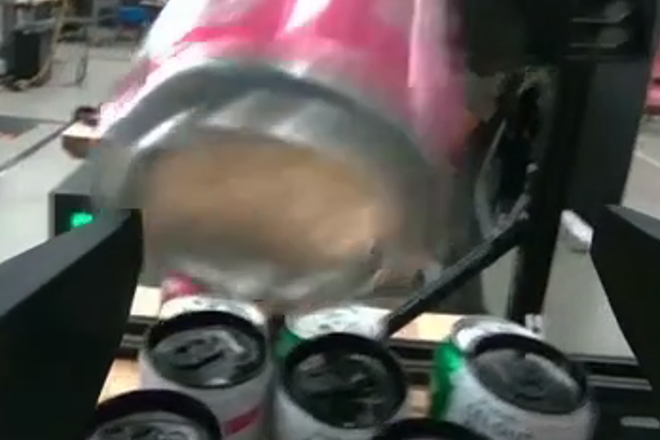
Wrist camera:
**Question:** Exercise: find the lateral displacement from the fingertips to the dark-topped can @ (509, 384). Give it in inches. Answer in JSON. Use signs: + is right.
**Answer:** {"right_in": 2.7}

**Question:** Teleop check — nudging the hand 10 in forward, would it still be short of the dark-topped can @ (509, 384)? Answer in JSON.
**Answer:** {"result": false}

